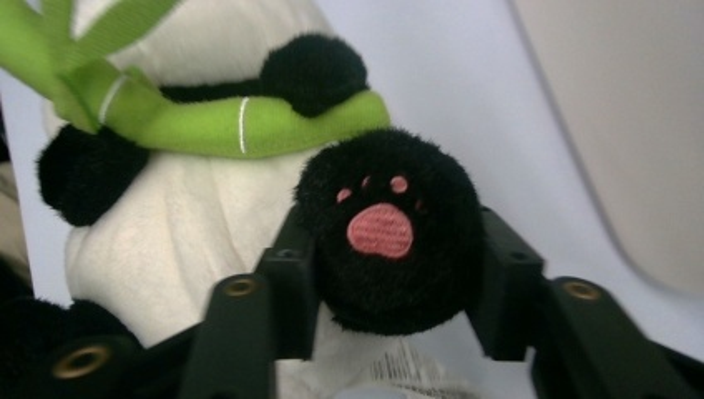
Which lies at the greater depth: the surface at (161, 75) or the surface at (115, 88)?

the surface at (161, 75)

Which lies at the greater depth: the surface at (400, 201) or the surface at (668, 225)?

the surface at (668, 225)

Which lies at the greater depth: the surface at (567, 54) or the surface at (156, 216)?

the surface at (567, 54)

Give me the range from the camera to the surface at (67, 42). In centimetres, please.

approximately 8.9 cm

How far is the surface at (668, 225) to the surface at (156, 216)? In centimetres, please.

approximately 23.5 cm

